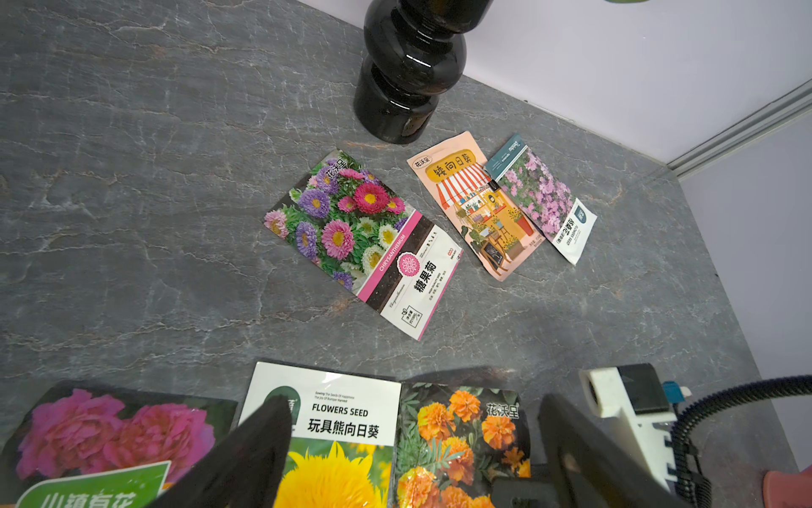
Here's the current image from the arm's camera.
Is less or more of the lilac-flowered packet at (545, 200) found on the photo's right half than on its left half?
more

Swinging the camera to the left, is the lilac-flowered packet at (545, 200) lost from view later or earlier than the middle of the current shot?
earlier

